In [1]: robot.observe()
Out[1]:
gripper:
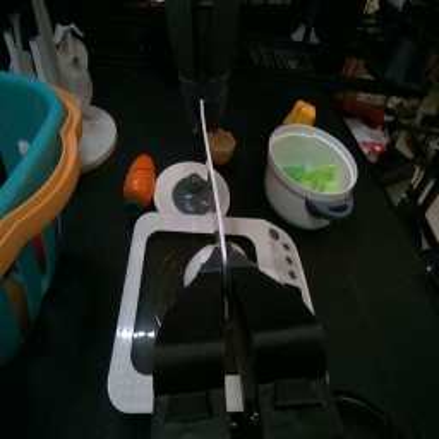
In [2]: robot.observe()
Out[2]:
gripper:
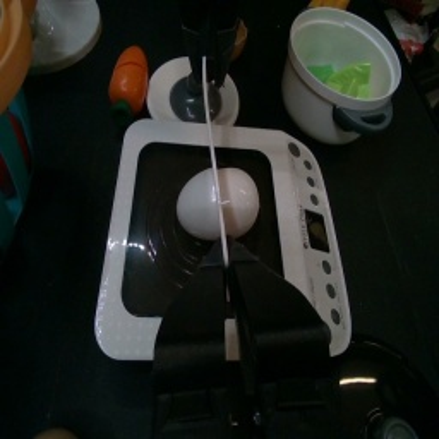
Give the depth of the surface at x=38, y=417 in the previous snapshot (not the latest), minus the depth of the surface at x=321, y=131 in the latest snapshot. -9.5 centimetres
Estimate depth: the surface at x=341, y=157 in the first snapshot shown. 41.0 centimetres
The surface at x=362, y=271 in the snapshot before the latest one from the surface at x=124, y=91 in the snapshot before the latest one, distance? 46.9 centimetres
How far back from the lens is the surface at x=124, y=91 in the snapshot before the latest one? 51.1 centimetres
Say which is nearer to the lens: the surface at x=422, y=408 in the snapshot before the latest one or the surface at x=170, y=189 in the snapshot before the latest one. the surface at x=422, y=408 in the snapshot before the latest one
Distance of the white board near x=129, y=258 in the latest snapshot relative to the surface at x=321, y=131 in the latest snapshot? 23.6 centimetres
